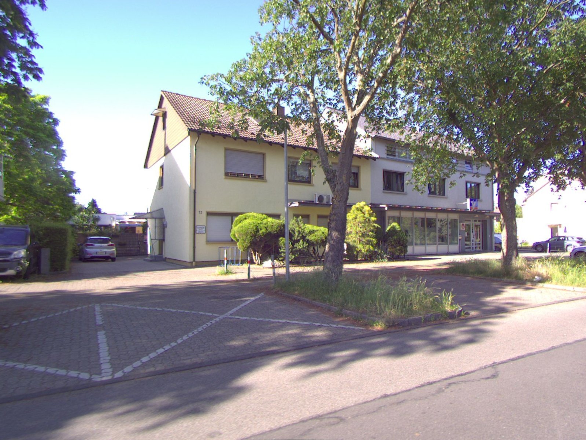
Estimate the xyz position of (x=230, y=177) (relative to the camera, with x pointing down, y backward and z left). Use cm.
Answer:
(-199, -1759, 304)

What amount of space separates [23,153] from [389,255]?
24.7 m

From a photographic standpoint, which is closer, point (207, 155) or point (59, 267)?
point (59, 267)

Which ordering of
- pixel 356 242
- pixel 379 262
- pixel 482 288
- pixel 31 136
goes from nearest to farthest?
pixel 482 288 < pixel 379 262 < pixel 356 242 < pixel 31 136

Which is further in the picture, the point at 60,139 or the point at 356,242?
the point at 60,139

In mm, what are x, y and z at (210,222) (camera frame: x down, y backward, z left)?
(123, -17194, 3920)

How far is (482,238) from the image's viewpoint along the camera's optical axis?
29697 mm

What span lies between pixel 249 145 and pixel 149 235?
9.89 metres

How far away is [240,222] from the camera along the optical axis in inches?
614

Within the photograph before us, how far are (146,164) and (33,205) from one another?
14.3 m

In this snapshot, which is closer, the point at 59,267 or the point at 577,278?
the point at 577,278

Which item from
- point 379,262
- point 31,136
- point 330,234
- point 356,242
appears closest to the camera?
point 330,234

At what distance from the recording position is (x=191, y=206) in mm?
16509

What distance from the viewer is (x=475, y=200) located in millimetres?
29043

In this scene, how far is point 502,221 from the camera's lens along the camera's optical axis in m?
13.1

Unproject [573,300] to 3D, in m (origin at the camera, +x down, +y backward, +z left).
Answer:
(1.76, -8.11, -6.36)

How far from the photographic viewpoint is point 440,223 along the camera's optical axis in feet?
93.6

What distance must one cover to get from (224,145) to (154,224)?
20.2 ft

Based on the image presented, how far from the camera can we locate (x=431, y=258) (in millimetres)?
18742

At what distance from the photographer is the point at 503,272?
1228 cm

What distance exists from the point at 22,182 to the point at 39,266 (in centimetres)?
1447

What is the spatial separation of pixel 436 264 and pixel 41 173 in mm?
30747

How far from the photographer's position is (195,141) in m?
16.7
